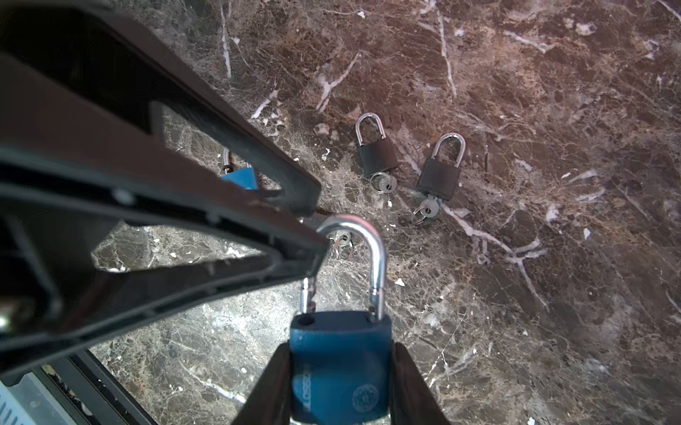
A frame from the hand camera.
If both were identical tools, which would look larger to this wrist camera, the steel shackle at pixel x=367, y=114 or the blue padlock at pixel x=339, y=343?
the blue padlock
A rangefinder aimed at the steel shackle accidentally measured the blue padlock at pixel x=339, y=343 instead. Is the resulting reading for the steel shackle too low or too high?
too low
